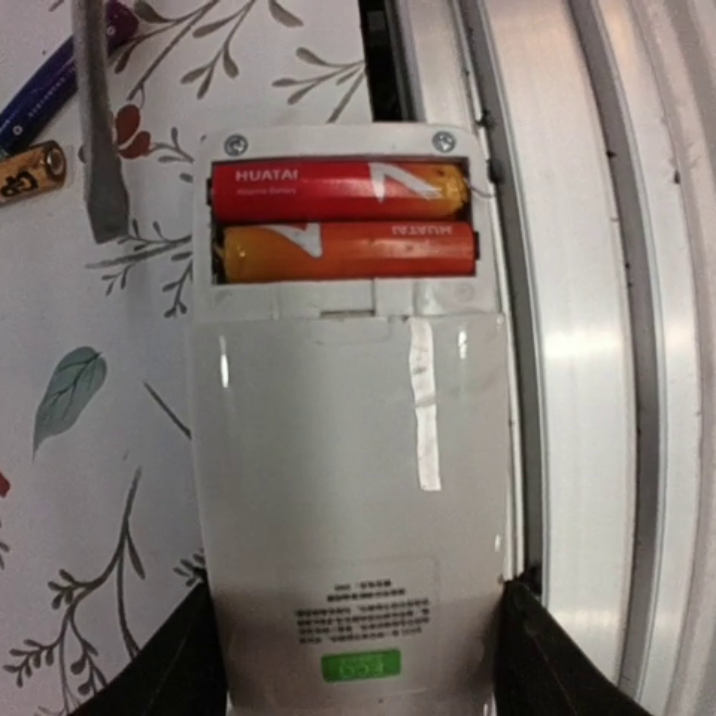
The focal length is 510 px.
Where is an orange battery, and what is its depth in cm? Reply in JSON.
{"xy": [345, 251], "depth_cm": 8.1}
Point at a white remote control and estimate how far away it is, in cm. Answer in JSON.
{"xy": [351, 478], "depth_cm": 8.1}
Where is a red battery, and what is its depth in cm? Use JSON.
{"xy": [340, 185], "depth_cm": 8.1}
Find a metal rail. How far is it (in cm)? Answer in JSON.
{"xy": [586, 373], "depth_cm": 9.9}
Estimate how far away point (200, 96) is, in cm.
9.8
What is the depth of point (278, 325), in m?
0.079
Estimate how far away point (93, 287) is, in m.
0.100
